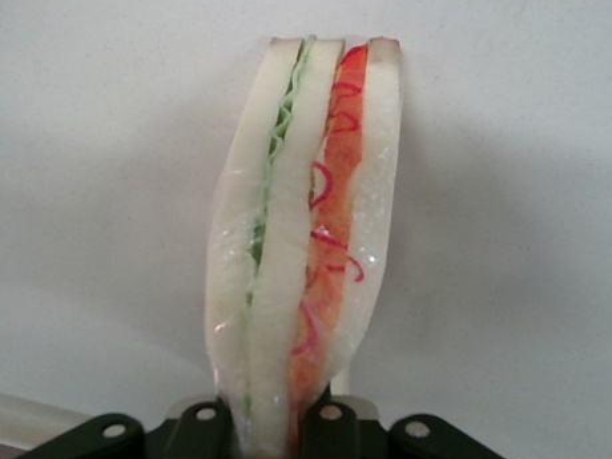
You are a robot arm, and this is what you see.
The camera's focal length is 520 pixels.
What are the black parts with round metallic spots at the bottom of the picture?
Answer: They look like the fingers of the gripper.
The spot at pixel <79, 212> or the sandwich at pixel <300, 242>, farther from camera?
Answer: The spot at pixel <79, 212>.
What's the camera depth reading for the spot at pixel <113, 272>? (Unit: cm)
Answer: 22.6 cm.
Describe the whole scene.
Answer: A sandwich in clear plastic wrap is between the black jaws of a gripper, with white bread, a thin green layer and an orange-red filling showing. Thin pinkish-red curls are visible along the orange filling. Behind it is a plain, pale grey surface with soft shadows.
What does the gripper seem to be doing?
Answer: It seems to be gripping or picking up a wrapped sandwich.
